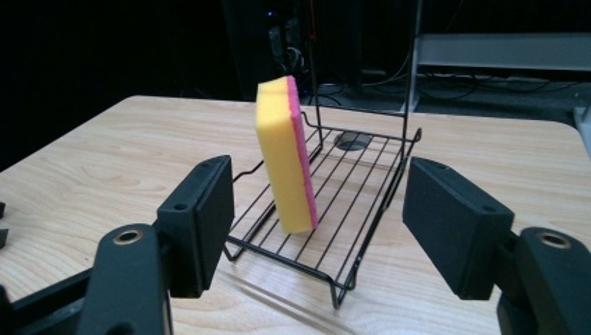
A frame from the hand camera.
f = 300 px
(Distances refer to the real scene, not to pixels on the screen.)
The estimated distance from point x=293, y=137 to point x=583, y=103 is 74 inches.
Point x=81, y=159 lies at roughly 20 inches from the camera.
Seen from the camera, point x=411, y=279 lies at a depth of 10 inches.
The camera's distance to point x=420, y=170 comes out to 4 inches.
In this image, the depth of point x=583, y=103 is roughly 57 inches.
